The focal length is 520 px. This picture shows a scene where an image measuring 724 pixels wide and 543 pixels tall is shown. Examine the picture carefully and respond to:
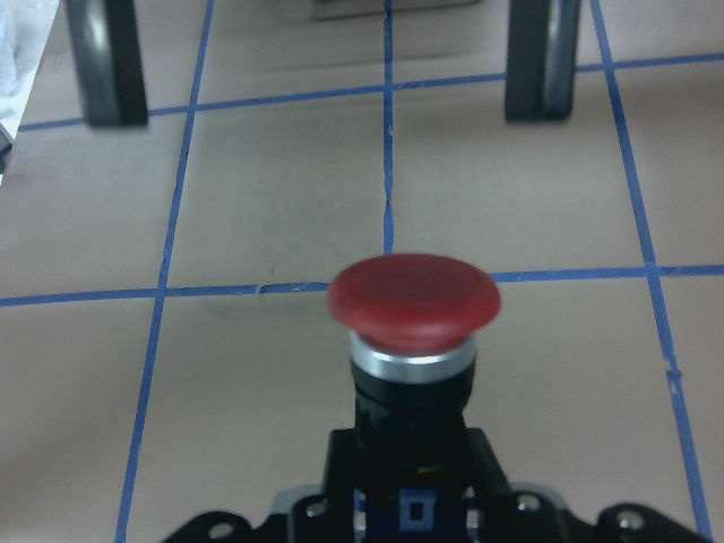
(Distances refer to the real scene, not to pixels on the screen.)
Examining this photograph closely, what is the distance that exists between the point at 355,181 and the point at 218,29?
11.97 inches

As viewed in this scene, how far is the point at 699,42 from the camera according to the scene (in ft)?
1.829

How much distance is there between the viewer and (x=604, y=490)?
1.350 ft

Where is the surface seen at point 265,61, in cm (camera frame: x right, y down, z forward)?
(-12.4, -25.6, 64.0)

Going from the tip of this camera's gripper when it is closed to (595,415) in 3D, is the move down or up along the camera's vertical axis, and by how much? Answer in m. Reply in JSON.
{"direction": "down", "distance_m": 0.062}

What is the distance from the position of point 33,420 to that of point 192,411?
0.545 feet

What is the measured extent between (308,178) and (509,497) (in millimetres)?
483

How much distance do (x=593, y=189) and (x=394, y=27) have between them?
1.010ft

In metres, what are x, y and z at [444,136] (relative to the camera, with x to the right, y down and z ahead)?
(0.082, -0.144, 0.560)

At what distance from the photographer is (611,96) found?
1.798ft

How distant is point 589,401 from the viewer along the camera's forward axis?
438 millimetres

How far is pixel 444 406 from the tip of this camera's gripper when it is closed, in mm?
45

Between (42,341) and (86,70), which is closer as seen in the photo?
(86,70)

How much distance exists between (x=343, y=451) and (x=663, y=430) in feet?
1.249

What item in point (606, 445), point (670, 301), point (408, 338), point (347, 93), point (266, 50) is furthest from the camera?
point (266, 50)

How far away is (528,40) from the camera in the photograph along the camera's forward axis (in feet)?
0.404

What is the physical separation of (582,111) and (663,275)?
192mm

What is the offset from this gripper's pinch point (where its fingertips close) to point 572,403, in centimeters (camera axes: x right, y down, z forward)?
(16.1, 5.3, 27.9)

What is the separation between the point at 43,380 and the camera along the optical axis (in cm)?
52.3

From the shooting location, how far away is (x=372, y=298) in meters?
0.123

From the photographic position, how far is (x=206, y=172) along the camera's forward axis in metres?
0.590

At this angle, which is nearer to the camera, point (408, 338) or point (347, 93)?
point (408, 338)

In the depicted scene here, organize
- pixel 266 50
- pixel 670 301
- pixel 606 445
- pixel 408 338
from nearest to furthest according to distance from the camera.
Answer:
pixel 408 338 → pixel 606 445 → pixel 670 301 → pixel 266 50

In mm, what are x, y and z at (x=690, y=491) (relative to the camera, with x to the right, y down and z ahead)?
(250, 171, 403)

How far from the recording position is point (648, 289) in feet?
1.530

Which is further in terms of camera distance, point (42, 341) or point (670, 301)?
point (42, 341)

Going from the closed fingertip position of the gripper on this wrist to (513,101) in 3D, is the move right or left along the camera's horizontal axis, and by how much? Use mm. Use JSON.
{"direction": "right", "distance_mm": 23}
